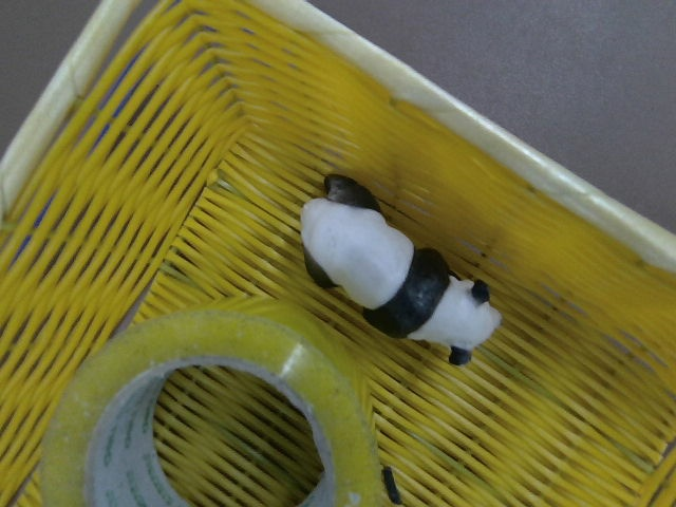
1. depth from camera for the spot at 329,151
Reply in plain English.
Estimated at 196 millimeters.
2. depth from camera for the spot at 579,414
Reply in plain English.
Roughly 200 millimeters from the viewpoint.
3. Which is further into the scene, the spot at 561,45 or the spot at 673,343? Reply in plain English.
The spot at 561,45.
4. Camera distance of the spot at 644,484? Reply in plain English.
Somewhere near 197 millimeters.
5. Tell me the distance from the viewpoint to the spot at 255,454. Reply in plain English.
Depth: 205 millimeters.
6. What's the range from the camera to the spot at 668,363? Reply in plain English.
Somewhere near 187 millimeters.
